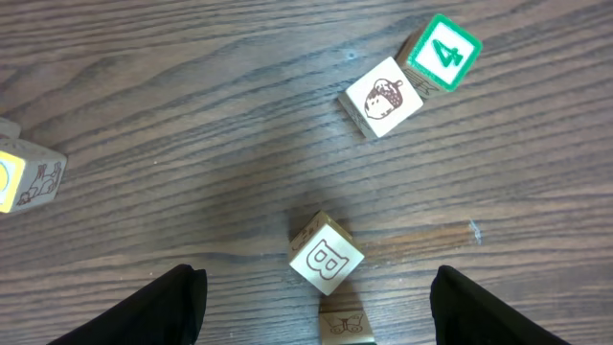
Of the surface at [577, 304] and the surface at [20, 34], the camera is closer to the surface at [20, 34].
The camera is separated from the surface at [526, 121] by 19.3 cm.
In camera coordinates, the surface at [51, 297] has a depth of 19.4 cm.
